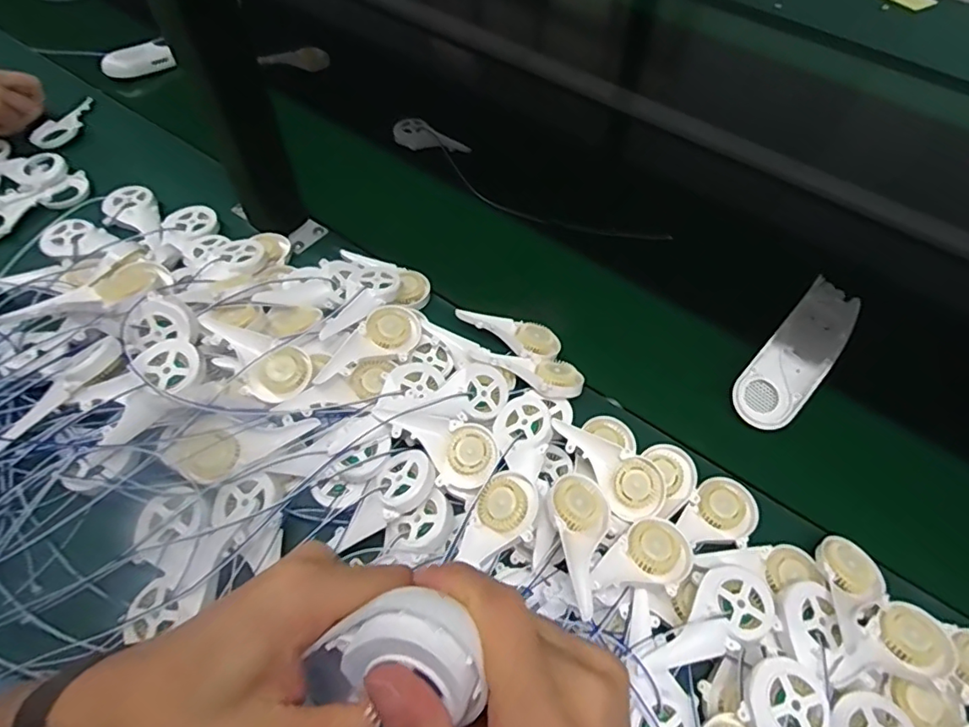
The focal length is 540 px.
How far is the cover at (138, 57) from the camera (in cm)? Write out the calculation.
Endpoints: (101, 70), (171, 52)
Real size ≈ 9.5 cm
Size in pixels = √((171 − 101)² + (70 − 52)²) = 72 px
Depth = focal length × real size ÷ size in pixels = 540 × 9.5 ÷ 72 = 71.2 cm
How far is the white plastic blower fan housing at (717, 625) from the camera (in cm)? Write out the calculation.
Endpoints: (737, 565), (658, 673)
Real size ≈ 8.4 cm
Size in pixels = √((737 − 658)² + (673 − 565)²) = 134 px
Depth = focal length × real size ÷ size in pixels = 540 × 8.4 ÷ 134 = 33.9 cm
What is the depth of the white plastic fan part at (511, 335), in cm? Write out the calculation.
Endpoints: (454, 312), (561, 349)
Real size ≈ 9.9 cm
Size in pixels = √((561 − 454)² + (349 − 312)²) = 113 px
Depth = focal length × real size ÷ size in pixels = 540 × 9.9 ÷ 113 = 47.3 cm
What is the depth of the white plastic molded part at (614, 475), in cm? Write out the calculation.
Endpoints: (560, 421), (629, 523)
Real size ≈ 9.0 cm
Size in pixels = √((629 − 560)² + (523 − 421)²) = 123 px
Depth = focal length × real size ÷ size in pixels = 540 × 9.0 ÷ 123 = 39.5 cm
